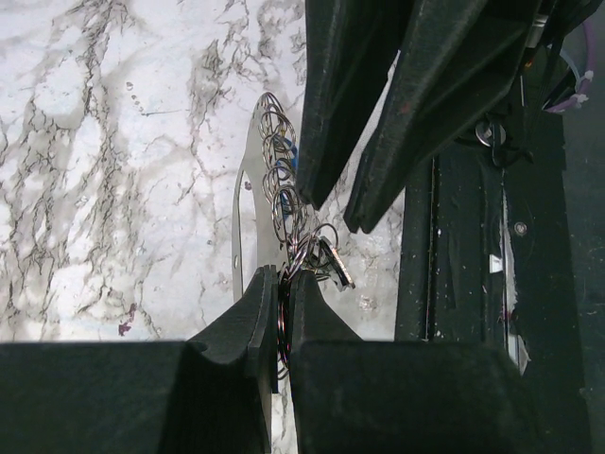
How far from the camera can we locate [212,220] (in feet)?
1.031

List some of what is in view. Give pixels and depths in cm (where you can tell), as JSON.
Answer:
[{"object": "flat silvery blade", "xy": [244, 203], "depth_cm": 32.2}, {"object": "small key", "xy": [332, 267], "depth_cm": 15.3}, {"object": "keyring", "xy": [284, 318]}]

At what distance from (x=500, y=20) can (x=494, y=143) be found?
0.270m

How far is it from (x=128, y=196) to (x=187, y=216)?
5.5 centimetres

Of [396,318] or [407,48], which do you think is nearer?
[407,48]

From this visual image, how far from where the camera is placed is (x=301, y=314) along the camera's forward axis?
0.097 m

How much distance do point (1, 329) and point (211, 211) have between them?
177mm

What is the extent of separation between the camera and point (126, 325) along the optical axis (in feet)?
0.923

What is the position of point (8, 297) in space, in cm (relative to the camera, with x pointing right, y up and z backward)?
(-22.8, -5.1, -28.1)

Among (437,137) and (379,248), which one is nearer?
(437,137)

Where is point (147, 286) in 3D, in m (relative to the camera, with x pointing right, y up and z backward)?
(-0.125, -0.043, -0.292)

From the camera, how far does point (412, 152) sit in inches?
4.50

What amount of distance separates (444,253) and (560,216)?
11.9cm

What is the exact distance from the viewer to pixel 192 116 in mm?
346

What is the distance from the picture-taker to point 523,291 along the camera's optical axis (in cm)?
31.4

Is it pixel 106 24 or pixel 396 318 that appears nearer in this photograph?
pixel 396 318

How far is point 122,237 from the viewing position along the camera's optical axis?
303 mm

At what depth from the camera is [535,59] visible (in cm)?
39.7
